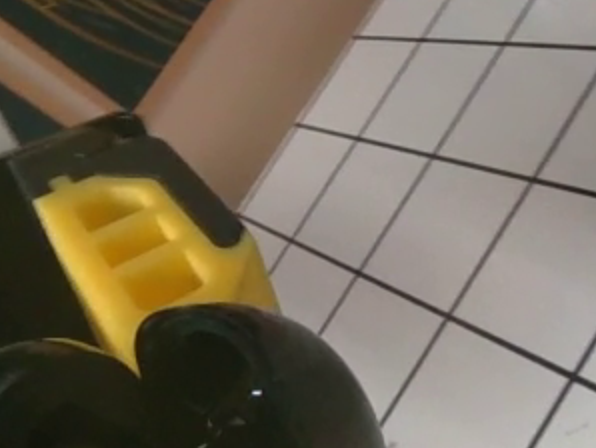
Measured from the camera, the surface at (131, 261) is 12 cm away.
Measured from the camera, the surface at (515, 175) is 50 cm away.
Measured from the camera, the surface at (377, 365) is 50 cm away.
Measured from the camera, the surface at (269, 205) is 70 cm away.
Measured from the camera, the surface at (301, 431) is 8 cm away.
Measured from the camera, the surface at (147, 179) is 14 cm away.
